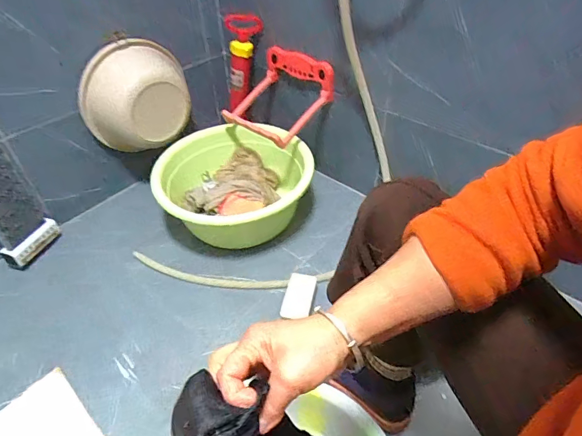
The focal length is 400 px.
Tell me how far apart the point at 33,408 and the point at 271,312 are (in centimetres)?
49.6

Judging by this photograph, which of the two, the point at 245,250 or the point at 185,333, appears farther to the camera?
the point at 245,250

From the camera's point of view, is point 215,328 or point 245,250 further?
point 245,250

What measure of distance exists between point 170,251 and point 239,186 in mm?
244

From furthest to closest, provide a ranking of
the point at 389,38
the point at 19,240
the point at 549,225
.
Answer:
the point at 19,240 > the point at 389,38 > the point at 549,225

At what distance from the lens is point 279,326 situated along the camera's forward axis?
0.333 m

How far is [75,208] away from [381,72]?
0.881 m

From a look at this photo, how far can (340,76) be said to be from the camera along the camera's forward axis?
39.95 inches

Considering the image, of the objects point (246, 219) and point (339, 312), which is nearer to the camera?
point (339, 312)

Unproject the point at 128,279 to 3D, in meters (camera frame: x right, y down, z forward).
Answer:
(-0.398, 0.152, 0.972)

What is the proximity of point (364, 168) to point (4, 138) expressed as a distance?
0.883m

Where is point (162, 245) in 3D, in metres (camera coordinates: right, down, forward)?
(-0.336, 0.071, 1.036)

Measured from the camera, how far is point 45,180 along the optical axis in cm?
101.3

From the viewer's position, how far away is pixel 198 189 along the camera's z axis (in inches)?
40.65

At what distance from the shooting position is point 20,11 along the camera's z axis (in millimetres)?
951

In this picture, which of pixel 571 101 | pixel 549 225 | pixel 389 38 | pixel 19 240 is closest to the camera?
pixel 549 225

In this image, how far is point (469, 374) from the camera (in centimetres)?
43.0

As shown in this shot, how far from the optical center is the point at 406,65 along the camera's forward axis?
88.1 cm

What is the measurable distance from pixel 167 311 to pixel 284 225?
0.350 meters

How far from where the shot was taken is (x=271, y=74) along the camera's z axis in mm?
1111

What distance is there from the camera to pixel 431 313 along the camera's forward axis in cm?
33.9

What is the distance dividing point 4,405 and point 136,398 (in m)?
0.245

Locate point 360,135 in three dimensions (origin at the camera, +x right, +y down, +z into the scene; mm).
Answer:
(192, -227, 1099)
